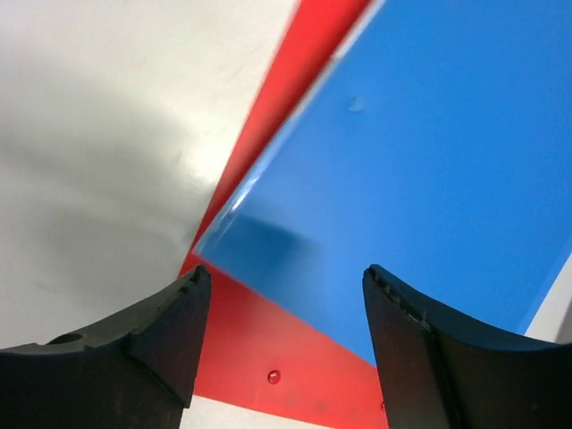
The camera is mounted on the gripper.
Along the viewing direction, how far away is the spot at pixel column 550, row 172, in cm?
25.4
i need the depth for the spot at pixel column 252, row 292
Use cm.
20.0
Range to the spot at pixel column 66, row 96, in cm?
16.2
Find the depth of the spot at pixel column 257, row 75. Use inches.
7.5
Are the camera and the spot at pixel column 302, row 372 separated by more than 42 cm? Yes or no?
no
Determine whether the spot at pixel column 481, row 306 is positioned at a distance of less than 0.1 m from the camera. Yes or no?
no
